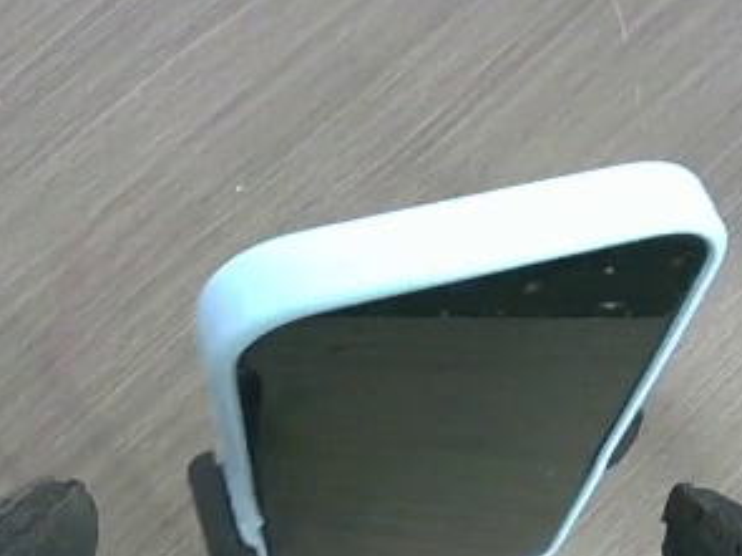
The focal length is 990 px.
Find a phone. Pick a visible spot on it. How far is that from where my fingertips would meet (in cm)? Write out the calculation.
Where the fingertips would meet: at (377, 501), depth ≈ 14.9 cm
Phone: at (433, 373), depth ≈ 14.7 cm
Forward = object depth − fingertip depth = 14.7 − 14.9 = -0.2 cm
Right of the fingertips ≈ 0.8 cm
Down from the fingertips ≈ -1.9 cm
Total distance = √(forward² + right² + down²) = √((-0.2)² + 0.8² + (-1.9)²) = 2.1 cm
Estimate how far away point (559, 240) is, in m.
0.128
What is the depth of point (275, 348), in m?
0.129
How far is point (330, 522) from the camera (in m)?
0.189
